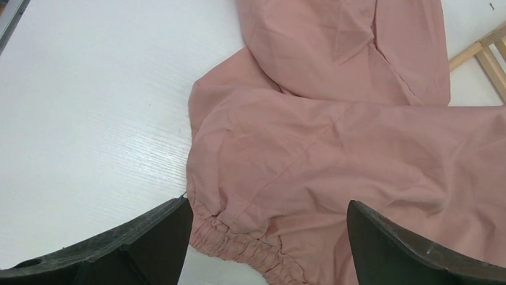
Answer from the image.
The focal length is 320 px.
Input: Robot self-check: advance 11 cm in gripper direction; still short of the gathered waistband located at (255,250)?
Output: no
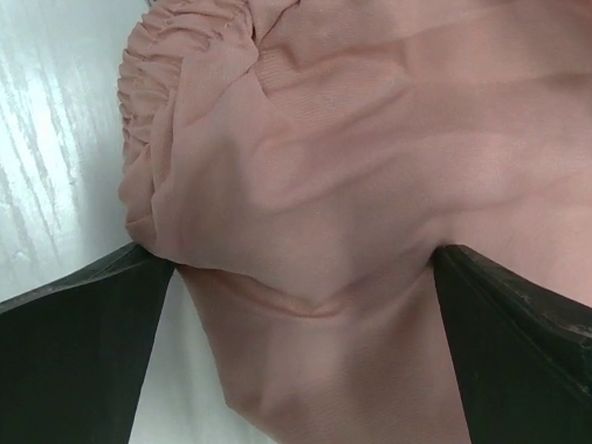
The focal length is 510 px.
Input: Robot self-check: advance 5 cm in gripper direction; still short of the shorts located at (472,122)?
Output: no
